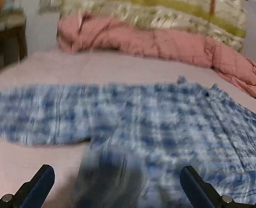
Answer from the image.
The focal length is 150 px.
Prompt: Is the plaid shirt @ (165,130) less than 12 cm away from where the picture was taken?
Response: nope

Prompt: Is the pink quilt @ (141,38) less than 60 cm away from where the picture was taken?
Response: nope

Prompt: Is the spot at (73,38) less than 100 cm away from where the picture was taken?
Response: yep

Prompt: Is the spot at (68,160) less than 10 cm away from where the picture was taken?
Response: nope

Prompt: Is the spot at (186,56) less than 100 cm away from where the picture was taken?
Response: yep

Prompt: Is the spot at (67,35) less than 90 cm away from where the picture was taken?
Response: yep

